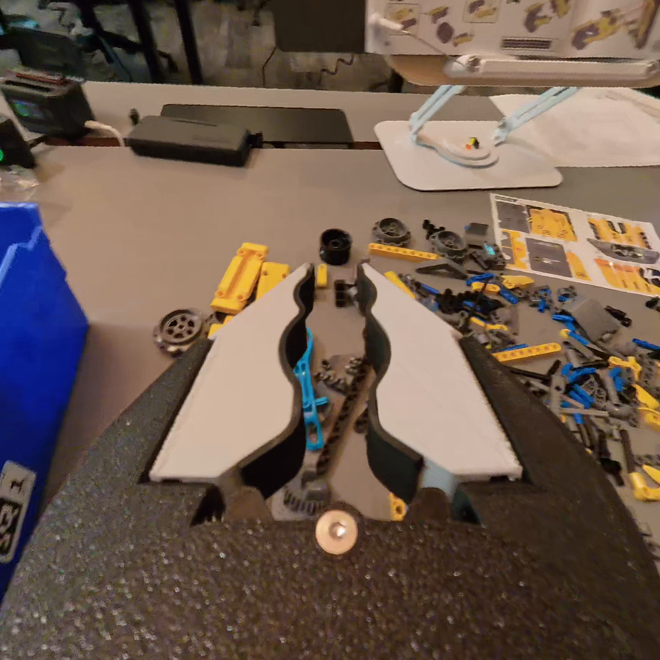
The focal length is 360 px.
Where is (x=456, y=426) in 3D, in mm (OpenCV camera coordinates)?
(26, 19, 73)

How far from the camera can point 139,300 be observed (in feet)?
0.974

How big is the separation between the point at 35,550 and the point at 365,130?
54.2 cm

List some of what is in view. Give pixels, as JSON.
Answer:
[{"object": "blue strut", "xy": [309, 390]}]

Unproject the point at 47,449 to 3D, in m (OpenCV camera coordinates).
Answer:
(-0.166, 0.069, 0.221)

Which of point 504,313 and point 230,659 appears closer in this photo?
point 230,659

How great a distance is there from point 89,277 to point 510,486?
345mm

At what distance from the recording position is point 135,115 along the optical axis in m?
0.431

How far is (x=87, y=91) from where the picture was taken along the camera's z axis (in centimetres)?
48.1

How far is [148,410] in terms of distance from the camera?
0.253 ft

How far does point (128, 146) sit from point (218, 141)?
11.2cm

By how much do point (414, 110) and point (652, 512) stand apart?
21.73 inches

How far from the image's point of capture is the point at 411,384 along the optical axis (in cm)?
8.2

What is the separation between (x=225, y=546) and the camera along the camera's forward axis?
0.174 ft

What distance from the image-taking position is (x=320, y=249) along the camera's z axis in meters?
0.336

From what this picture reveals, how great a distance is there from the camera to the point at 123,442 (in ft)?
0.233

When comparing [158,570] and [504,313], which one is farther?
[504,313]
